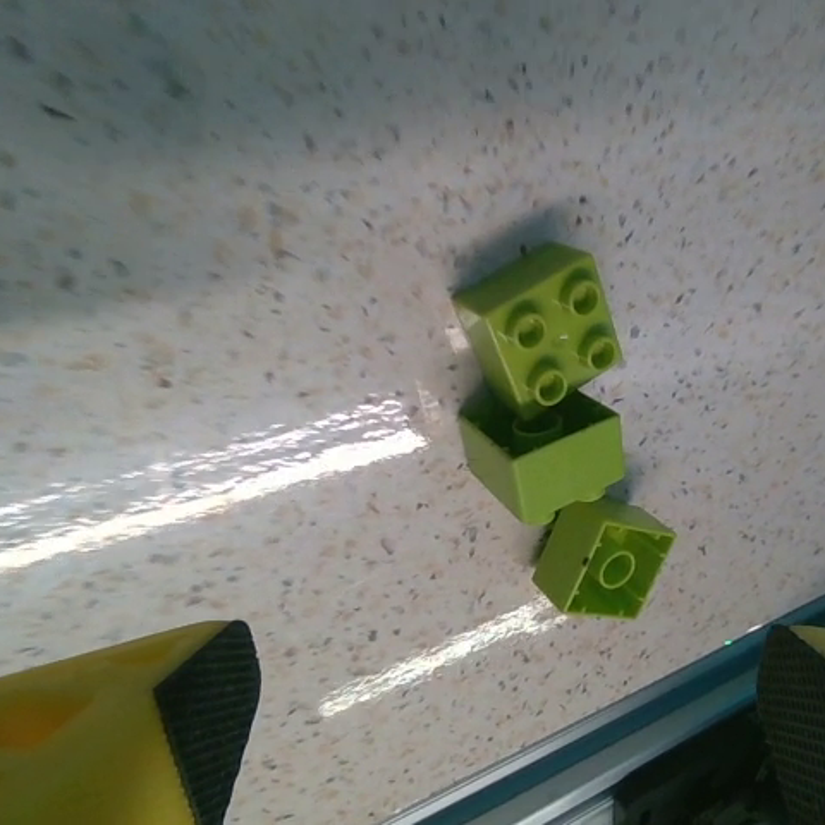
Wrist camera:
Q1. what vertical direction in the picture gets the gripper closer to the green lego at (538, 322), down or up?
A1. Up

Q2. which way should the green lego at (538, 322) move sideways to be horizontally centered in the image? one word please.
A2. Left

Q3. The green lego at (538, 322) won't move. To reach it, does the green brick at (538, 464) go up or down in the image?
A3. Up

